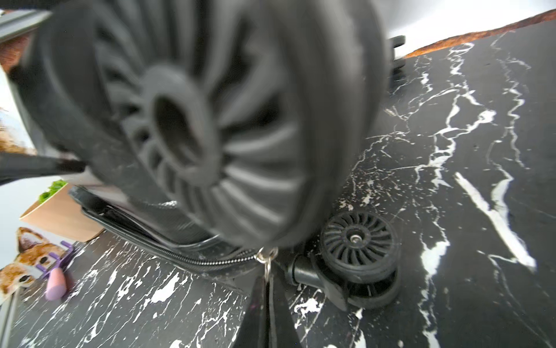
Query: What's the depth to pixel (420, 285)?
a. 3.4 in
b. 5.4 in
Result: b. 5.4 in
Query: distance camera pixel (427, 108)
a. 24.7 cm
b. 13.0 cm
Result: a. 24.7 cm
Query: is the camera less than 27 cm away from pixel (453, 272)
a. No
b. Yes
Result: b. Yes
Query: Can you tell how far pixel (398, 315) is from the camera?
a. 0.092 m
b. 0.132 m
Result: b. 0.132 m
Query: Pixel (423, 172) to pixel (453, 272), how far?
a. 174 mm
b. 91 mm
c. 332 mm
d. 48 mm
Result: b. 91 mm
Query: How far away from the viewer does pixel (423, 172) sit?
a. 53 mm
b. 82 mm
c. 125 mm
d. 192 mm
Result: d. 192 mm
